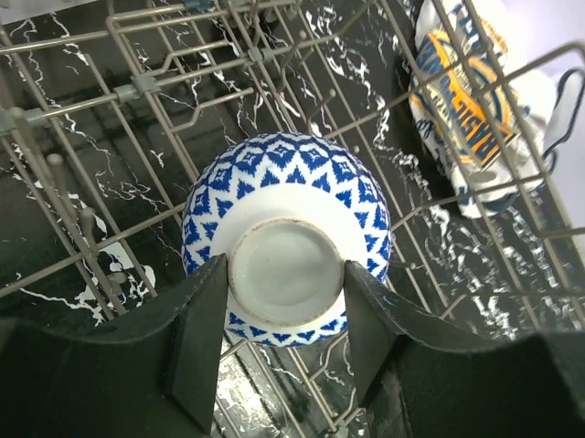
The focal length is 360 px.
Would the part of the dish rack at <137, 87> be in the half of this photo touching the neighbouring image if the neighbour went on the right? no
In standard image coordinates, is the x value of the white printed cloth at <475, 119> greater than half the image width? yes
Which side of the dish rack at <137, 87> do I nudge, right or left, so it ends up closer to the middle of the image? left
